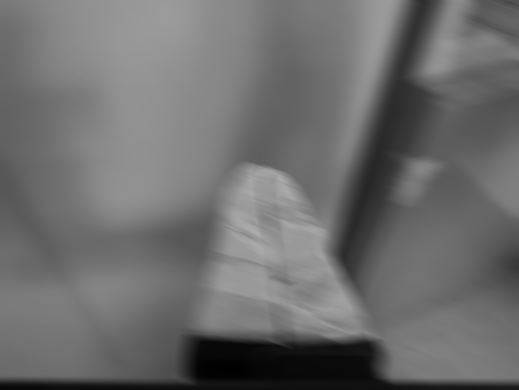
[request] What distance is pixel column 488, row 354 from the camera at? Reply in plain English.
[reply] The camera is separated from pixel column 488, row 354 by 106.9 centimetres.
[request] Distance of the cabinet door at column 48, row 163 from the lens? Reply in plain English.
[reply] As far as I can tell, the cabinet door at column 48, row 163 is 41.5 centimetres from the camera.
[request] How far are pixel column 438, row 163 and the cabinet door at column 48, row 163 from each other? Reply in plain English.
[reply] The distance separating pixel column 438, row 163 and the cabinet door at column 48, row 163 is roughly 56.3 centimetres.
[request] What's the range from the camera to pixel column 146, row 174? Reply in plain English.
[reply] Measured from the camera, pixel column 146, row 174 is 48.5 centimetres away.
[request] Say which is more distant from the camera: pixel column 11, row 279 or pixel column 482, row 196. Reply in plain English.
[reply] Between pixel column 11, row 279 and pixel column 482, row 196, the greater distance from the camera belongs to pixel column 482, row 196.
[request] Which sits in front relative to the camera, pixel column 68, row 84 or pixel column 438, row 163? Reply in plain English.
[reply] Weighing pixel column 68, row 84 against pixel column 438, row 163 for camera distance, the nearer is pixel column 68, row 84.
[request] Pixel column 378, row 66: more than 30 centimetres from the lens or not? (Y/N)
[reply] Y
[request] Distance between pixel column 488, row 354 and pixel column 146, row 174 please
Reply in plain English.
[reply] In the real scene, pixel column 488, row 354 and pixel column 146, row 174 are separated by 111.1 centimetres, point to point.
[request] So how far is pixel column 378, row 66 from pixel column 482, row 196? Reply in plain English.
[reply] The estimated distance from pixel column 482, row 196 to pixel column 378, row 66 is 38.6 centimetres.
